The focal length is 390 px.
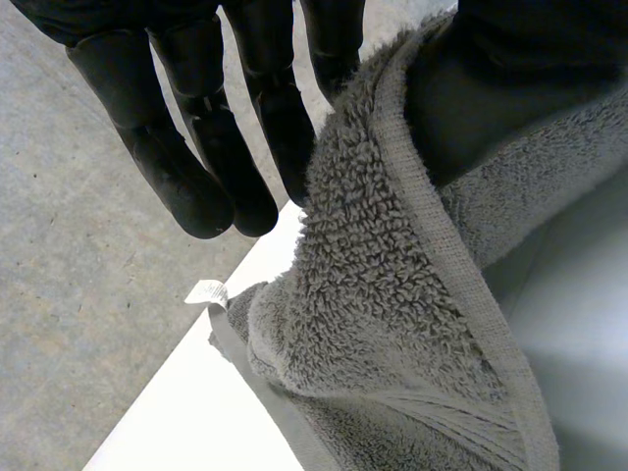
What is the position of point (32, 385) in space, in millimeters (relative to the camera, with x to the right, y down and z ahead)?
(-398, 207, 538)

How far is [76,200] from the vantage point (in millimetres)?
573

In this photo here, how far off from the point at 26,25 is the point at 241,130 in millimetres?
340

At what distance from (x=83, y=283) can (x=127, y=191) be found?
0.501ft

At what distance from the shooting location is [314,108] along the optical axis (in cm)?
76.5

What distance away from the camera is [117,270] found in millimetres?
594

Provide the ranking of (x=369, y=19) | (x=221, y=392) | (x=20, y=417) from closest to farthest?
(x=221, y=392), (x=20, y=417), (x=369, y=19)

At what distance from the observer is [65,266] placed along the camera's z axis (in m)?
0.563

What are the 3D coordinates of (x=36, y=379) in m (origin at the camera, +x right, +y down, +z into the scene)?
(-0.394, 0.199, 0.541)

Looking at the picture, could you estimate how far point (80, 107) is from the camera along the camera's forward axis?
582 mm

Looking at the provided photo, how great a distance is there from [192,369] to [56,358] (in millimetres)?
210

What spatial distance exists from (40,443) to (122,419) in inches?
4.08

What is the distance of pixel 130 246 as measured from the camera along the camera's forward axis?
604 millimetres

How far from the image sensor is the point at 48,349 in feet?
1.799

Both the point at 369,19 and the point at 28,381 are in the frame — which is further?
the point at 369,19

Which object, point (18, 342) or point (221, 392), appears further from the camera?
point (18, 342)

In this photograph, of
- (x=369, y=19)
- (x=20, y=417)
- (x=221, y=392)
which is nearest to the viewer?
(x=221, y=392)

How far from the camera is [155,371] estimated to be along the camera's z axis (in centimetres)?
61.0

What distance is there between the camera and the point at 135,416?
55.2 cm

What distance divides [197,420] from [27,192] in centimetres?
40.8

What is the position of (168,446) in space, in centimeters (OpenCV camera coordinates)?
(-16.3, 23.1, 42.4)

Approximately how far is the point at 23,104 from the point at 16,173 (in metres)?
0.101
